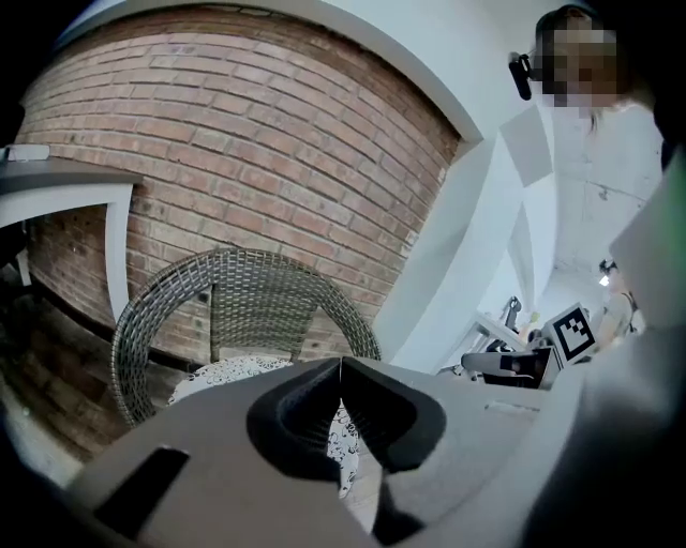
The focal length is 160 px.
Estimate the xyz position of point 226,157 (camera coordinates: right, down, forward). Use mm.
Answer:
(-316, -321, 329)

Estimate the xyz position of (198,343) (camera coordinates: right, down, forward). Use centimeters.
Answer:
(-57.0, 27.2, 48.9)

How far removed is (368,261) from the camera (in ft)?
1.976

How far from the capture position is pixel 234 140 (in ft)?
1.037

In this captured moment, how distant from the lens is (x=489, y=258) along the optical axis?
1.844 ft

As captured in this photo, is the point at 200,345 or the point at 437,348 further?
the point at 437,348

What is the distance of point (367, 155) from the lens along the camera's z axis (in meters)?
0.450

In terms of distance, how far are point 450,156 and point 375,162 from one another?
402 mm

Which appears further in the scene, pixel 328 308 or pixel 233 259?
pixel 328 308

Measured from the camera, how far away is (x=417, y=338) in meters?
0.571

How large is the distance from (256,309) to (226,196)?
32.8 centimetres

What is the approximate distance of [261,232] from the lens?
0.442m

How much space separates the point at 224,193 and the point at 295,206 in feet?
0.681

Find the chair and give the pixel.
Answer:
(153, 309)

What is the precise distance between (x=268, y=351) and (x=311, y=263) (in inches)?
12.05

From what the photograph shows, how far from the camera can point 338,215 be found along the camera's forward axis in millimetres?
500

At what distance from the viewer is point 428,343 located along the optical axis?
0.613 meters

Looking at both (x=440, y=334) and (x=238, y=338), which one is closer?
(x=238, y=338)
